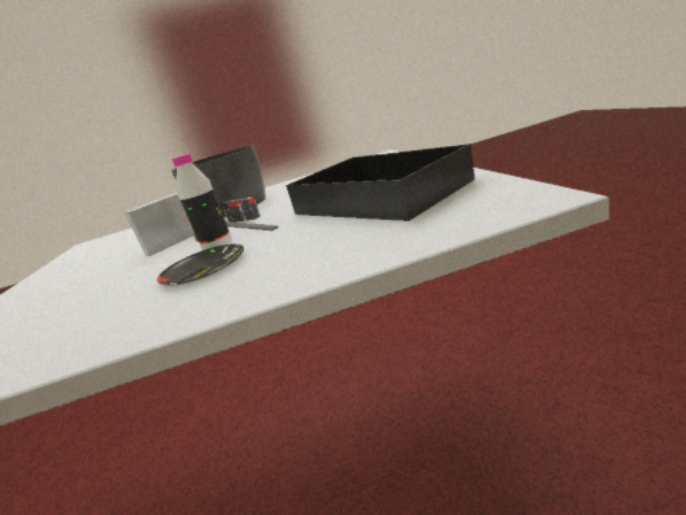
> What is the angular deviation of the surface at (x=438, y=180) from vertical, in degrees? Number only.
0
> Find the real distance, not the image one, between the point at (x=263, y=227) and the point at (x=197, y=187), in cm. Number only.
12.9
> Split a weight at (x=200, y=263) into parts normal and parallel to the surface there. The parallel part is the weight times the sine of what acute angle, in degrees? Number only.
2
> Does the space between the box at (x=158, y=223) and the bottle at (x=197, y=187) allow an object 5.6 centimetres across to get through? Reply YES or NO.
YES
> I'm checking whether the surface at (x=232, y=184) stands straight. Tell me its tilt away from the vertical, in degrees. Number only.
5
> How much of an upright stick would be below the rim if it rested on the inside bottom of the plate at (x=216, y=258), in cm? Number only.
0.7
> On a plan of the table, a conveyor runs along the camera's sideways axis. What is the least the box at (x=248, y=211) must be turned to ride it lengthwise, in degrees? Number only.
29
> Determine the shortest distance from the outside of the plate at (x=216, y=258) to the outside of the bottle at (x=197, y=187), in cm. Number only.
1.3
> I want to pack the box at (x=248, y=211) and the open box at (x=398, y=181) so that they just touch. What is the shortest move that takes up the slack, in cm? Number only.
9.9
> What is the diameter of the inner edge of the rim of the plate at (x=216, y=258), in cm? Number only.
12.3
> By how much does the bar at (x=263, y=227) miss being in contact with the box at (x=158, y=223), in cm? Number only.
1.4
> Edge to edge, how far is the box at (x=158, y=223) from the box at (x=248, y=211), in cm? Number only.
4.2
